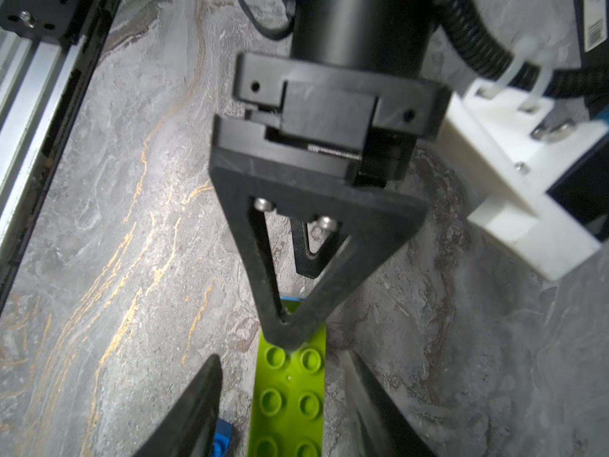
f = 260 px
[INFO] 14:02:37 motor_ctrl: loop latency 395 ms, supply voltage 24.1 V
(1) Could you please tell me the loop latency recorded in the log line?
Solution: The recorded loop latency is 395 ms.
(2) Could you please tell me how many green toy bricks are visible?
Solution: There is one green toy brick.
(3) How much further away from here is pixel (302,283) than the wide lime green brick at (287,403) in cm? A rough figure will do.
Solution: 12 centimeters
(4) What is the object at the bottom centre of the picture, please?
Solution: A lime green toy brick
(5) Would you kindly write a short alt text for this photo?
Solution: A black robotic gripper reaches over toy building bricks on a grey marbled surface.
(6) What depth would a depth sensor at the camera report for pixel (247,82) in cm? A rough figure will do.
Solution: 7 centimeters
